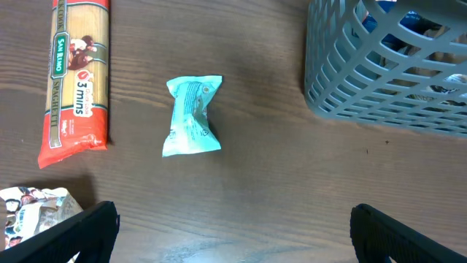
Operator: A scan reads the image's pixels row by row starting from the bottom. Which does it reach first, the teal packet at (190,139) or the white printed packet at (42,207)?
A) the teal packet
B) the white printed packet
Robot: B
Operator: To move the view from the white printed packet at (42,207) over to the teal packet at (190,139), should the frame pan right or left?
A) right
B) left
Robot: A
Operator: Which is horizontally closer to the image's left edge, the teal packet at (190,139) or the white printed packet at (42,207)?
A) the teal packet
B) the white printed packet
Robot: B
